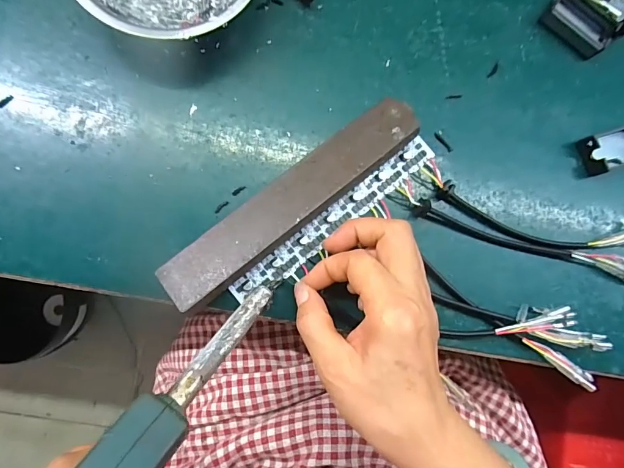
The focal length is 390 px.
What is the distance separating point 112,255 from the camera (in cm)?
25.6

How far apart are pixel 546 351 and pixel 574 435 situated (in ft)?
1.182

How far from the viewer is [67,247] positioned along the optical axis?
0.250 m

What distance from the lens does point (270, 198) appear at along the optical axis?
0.259m

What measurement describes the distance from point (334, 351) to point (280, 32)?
0.226m

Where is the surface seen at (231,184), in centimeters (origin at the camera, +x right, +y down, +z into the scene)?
(-5.7, -3.5, 27.2)

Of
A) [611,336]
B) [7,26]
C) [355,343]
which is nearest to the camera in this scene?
[355,343]

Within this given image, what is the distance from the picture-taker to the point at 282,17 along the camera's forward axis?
290 millimetres

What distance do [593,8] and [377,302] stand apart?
300 mm

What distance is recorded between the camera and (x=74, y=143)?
0.256 m

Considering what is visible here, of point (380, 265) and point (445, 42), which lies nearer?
point (380, 265)

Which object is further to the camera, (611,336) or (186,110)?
(611,336)

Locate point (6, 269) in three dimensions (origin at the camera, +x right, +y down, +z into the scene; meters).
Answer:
(-0.198, 0.023, 0.241)

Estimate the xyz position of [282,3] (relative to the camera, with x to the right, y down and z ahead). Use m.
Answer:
(-0.023, -0.171, 0.292)

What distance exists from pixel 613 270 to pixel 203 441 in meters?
0.346

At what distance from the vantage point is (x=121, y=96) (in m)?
0.265

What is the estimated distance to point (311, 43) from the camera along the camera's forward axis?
292mm

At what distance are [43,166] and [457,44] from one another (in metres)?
0.313

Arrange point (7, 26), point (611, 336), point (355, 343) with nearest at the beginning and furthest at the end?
point (355, 343)
point (7, 26)
point (611, 336)

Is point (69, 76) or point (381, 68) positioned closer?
point (69, 76)

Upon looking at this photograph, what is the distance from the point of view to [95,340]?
0.878 m

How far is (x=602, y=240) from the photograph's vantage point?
312 mm

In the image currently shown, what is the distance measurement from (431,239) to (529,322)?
0.278 ft
